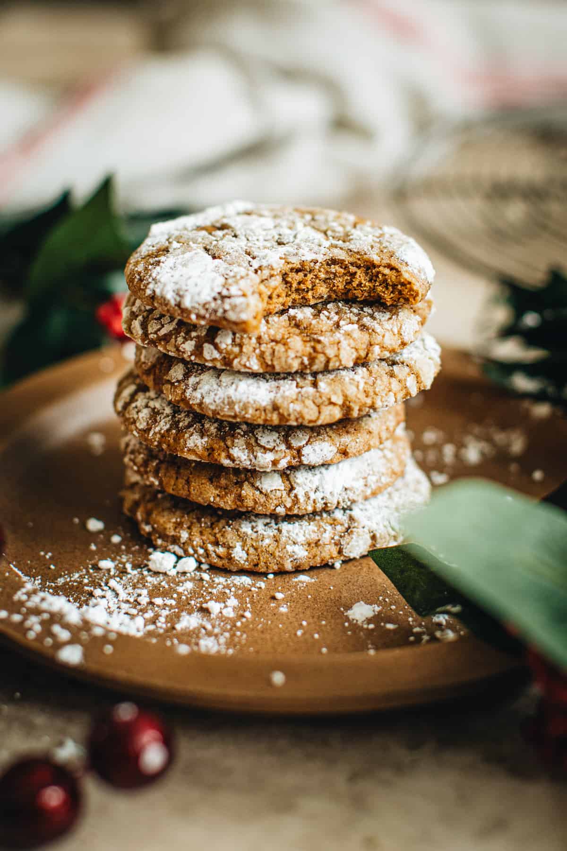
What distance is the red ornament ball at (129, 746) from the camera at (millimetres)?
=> about 233 millimetres
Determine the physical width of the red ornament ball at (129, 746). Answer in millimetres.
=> about 17 millimetres
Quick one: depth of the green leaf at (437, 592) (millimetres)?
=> about 270 millimetres
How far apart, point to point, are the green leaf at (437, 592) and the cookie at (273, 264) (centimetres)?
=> about 8.7 centimetres
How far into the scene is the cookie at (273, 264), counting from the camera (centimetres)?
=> about 28.4 centimetres
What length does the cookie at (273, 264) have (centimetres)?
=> about 7.5 centimetres
